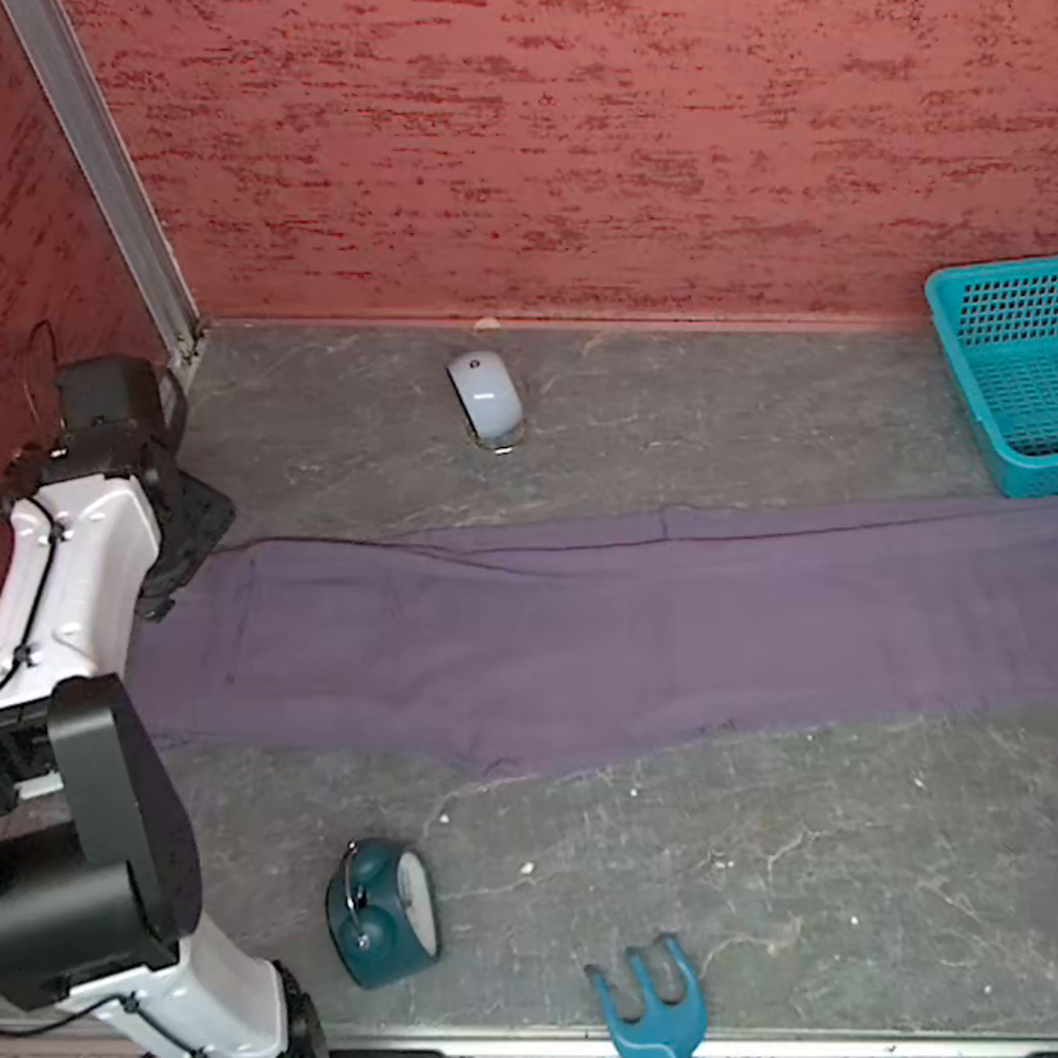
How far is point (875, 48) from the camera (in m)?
0.996
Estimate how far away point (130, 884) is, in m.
0.462
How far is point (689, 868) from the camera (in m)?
0.866
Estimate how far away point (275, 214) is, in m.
1.156
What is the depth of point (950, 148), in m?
1.084
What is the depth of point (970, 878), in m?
0.863
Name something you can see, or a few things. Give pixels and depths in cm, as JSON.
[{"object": "blue garden fork yellow handle", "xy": [668, 1037], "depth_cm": 76.6}, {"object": "teal tape dispenser", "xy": [384, 921], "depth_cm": 76.4}, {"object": "white computer mouse", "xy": [480, 378], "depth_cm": 108.0}]
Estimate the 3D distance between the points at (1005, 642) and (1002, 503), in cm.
15.4
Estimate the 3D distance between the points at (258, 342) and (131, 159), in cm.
22.9
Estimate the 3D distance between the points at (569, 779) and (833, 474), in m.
0.401
